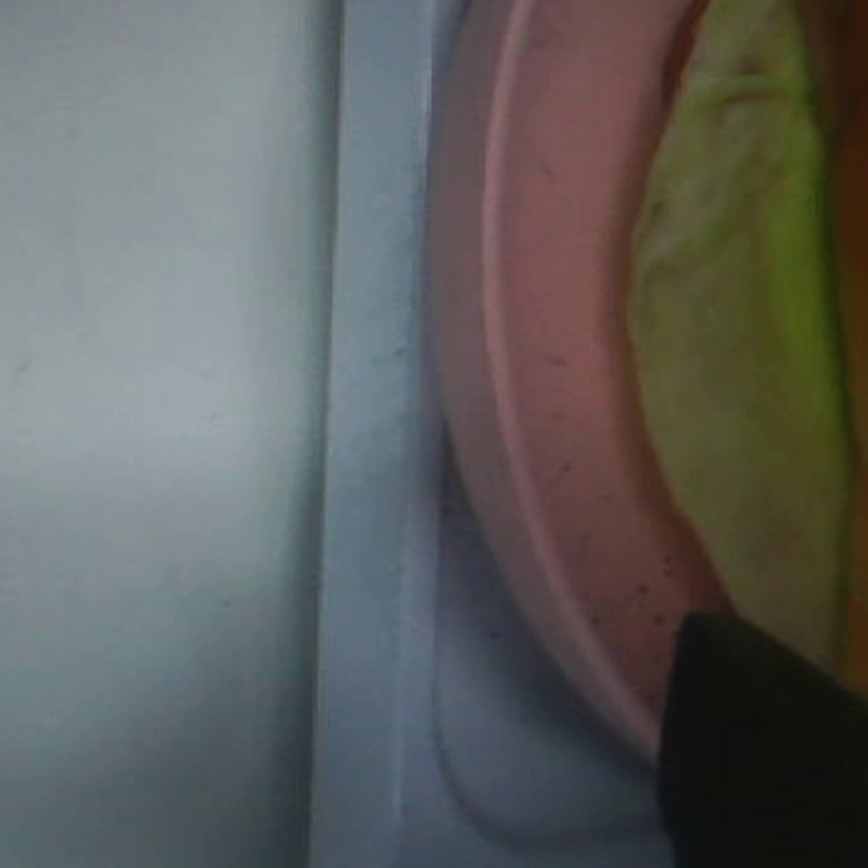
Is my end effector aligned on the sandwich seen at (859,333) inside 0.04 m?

No.

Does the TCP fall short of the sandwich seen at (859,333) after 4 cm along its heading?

Yes.

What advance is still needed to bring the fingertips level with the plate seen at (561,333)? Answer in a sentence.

The along-axis distance from the fingertips to the plate seen at (561,333) works out to 0.090 m.

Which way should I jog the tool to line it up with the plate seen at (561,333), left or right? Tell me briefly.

The plate seen at (561,333) lies to the gripper's right.

